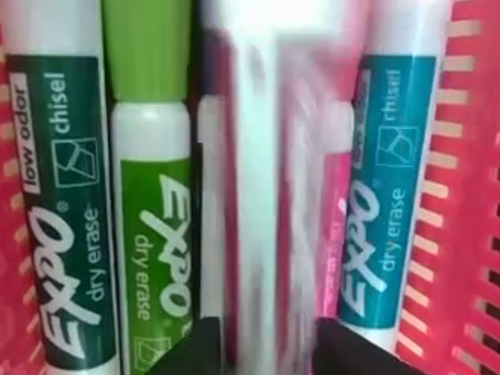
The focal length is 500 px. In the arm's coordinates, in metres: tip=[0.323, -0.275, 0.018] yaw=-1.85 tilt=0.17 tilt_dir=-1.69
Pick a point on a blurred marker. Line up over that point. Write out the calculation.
Blurred marker: pixel (266, 246)
Going straight down, the gripper lands at: (266, 332)
Offset right in the picture ≈ -0.002 m
Offset up in the picture ≈ 0.021 m
Picture right, in the arm's axes = (cos(yaw), sin(yaw)) = (cos(-1.85), sin(-1.85)) = (-0.276, -0.961)
Picture up, in the arm's axes = (-sin(yaw), cos(yaw)) = (0.961, -0.276)
Move = offset right · picture right + offset up · picture up = -0.002 · (-0.276, -0.961) + 0.021 · (0.961, -0.276) = (0.021, -0.004) m
New position = tip + move = (0.323, -0.275) + (0.021, -0.004) = (0.344, -0.279) m
Distance to move = √(0.021² + (-0.004)²) = 0.021 m
Already lined up (within 0.02 m)? 0.021 ≥ 0.02, so no
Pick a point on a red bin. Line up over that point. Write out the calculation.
Red bin: pixel (491, 201)
Going straight down, the gripper lands at: (266, 332)
Offset right in the picture ≈ 0.047 m
Offset up in the picture ≈ 0.029 m
Picture right, in the arm's axes = (cos(yaw), sin(yaw)) = (cos(-1.85), sin(-1.85)) = (-0.276, -0.961)
Picture up, in the arm's axes = (-sin(yaw), cos(yaw)) = (0.961, -0.276)
Move = offset right · picture right + offset up · picture up = 0.047 · (-0.276, -0.961) + 0.029 · (0.961, -0.276) = (0.015, -0.053) m
New position = tip + move = (0.323, -0.275) + (0.015, -0.053) = (0.338, -0.328) m
Distance to move = √(0.015² + (-0.053)²) = 0.055 m
Already lined up (within 0.02 m)? 0.055 ≥ 0.02, so no
